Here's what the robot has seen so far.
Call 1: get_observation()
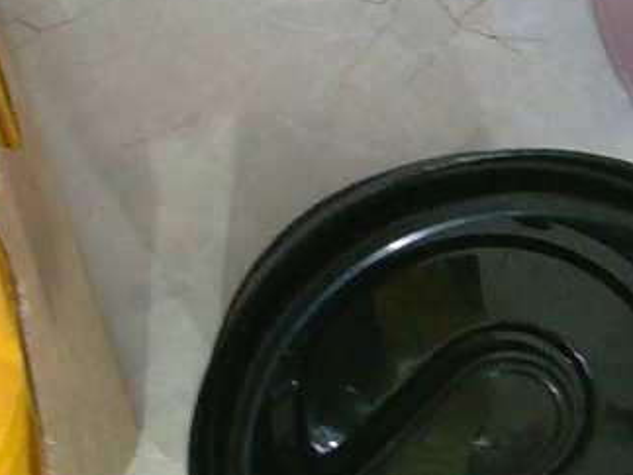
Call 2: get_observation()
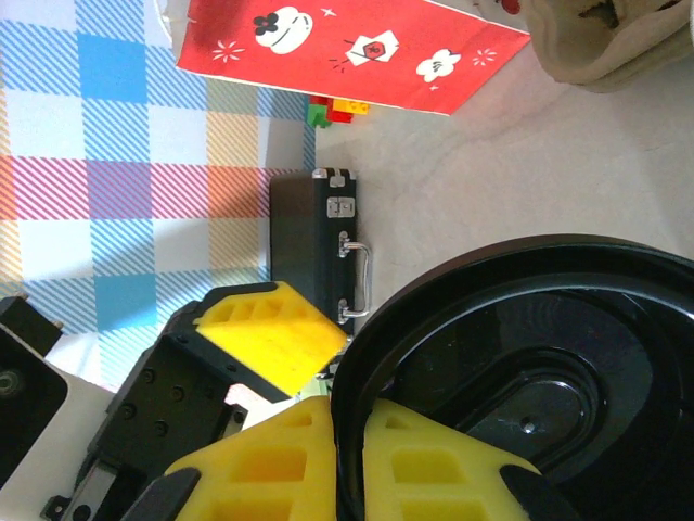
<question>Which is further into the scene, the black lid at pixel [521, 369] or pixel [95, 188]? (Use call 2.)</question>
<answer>pixel [95, 188]</answer>
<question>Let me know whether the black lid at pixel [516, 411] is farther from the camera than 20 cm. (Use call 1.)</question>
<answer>no</answer>
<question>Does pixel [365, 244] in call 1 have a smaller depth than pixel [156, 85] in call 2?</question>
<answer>yes</answer>
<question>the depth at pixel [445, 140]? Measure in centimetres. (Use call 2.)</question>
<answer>44.6 cm</answer>
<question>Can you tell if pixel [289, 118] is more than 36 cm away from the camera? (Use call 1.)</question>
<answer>no</answer>
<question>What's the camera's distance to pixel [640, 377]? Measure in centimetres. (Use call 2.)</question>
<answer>10.3 cm</answer>
